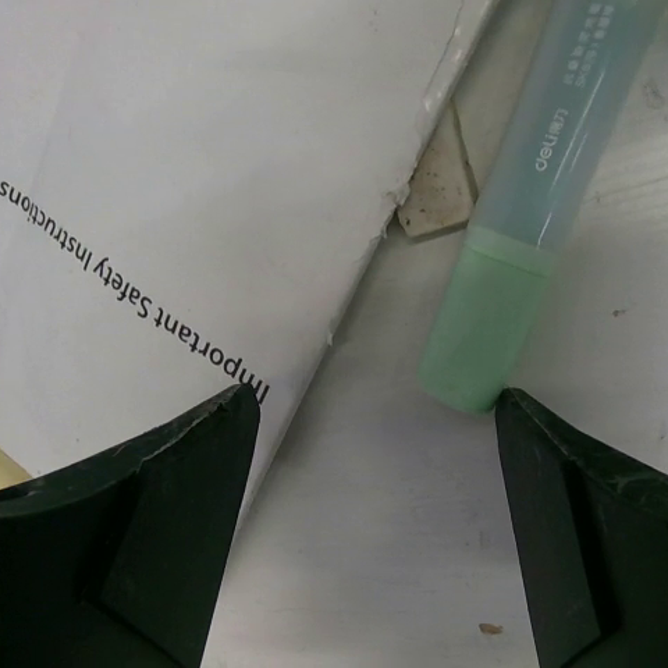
Drawing a vertical line through the green highlighter seen at (496, 313), how many of the white safety booklet seen at (167, 209) and the green highlighter seen at (496, 313) lie strictly to its left in the picture: none or one?
one
If a laser pointer's dot moved from the white safety booklet seen at (167, 209) to the green highlighter seen at (496, 313) on a screen displaying this picture, would it travel left or right?
right
